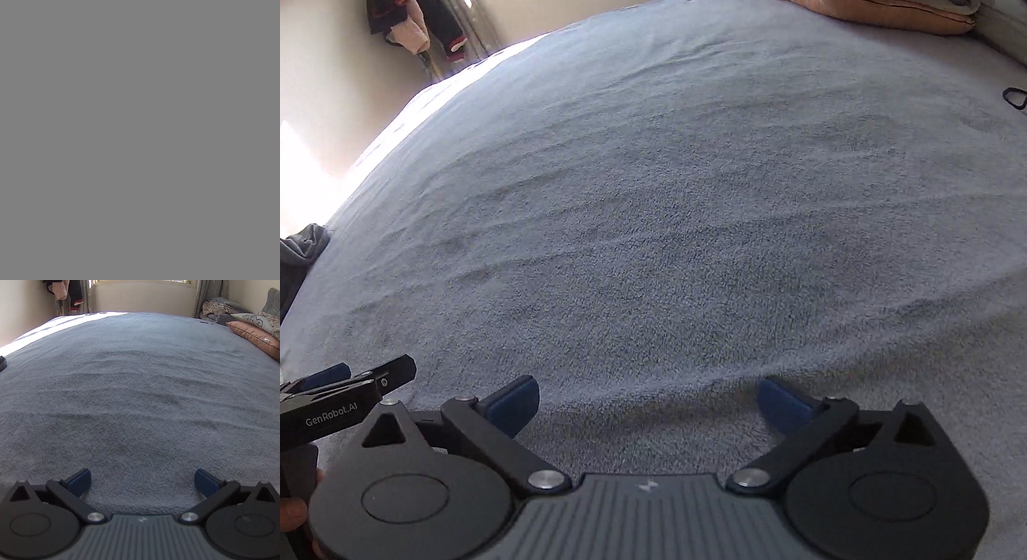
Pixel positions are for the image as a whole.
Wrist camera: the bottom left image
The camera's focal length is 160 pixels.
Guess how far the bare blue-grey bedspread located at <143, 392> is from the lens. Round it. ~25 cm
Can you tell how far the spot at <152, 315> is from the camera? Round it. ~105 cm
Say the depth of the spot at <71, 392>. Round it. ~25 cm
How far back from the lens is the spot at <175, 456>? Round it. ~17 cm
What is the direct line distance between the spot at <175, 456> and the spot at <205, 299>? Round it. ~249 cm
